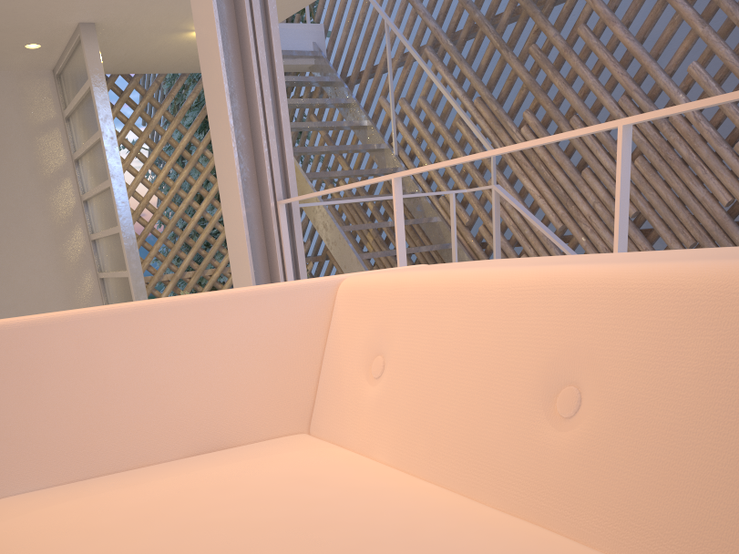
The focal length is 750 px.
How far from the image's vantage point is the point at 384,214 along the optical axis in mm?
3961

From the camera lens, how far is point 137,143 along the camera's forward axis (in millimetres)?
3979

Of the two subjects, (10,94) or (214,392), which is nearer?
(214,392)

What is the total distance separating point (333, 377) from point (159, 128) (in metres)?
3.54

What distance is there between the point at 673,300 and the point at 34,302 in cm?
357

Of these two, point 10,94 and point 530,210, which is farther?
point 10,94

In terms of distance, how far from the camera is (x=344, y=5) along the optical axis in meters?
4.10

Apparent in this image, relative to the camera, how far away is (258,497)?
53 centimetres

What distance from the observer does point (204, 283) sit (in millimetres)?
5610

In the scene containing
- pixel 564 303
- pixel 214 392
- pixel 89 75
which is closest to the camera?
pixel 564 303

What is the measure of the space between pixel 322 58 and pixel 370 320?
3.57 m

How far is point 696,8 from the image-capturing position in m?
4.51

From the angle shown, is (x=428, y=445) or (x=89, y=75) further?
(x=89, y=75)

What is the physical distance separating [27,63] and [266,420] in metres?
3.18

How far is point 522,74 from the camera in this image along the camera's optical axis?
3125mm

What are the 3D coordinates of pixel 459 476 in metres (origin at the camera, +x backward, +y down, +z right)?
(-0.54, 0.14, 0.07)

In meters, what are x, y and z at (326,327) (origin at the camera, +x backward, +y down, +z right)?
(-0.79, 0.05, -0.04)

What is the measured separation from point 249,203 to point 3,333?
4.90 ft

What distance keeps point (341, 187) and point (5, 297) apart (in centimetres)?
236

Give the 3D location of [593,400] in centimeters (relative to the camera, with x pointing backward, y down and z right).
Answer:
(-46, 7, 13)

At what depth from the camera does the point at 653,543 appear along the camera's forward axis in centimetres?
39

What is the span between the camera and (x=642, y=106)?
272 cm

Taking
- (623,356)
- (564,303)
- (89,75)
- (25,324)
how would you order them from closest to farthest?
(623,356) → (564,303) → (25,324) → (89,75)
